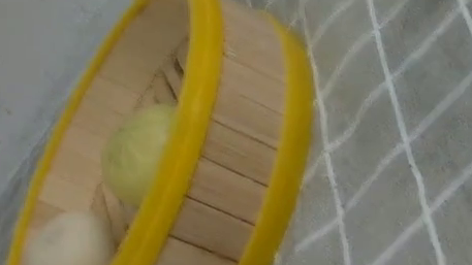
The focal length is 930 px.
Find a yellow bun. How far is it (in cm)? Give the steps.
Position in the image: (130, 158)
Edges: (119, 198), (148, 106)
Span in the image = sqrt((148 - 119)^2 + (198 - 106)^2) = 96 px
True span: about 5.1 cm
Distance from the camera = focal length * true span / span in the image = 930 * 5.1 / 96 = 49.4 cm
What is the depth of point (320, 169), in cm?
43.4
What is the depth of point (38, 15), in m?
0.87
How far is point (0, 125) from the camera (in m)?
0.94
